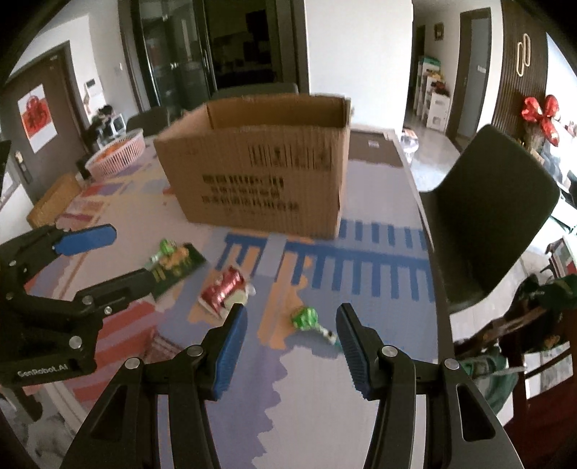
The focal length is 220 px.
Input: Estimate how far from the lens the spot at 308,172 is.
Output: Approximately 20.7 cm
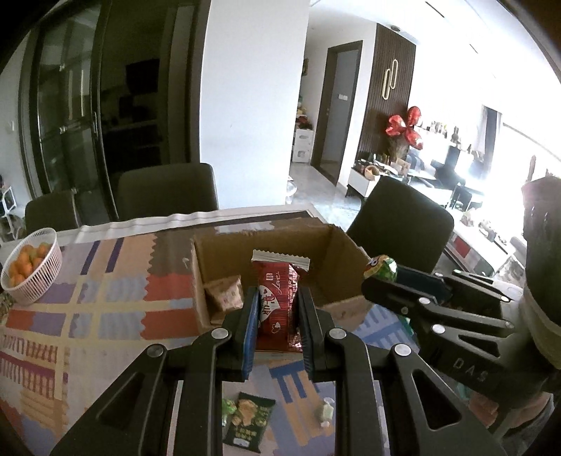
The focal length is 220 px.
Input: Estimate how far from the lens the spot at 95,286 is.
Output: Approximately 34.3 cm
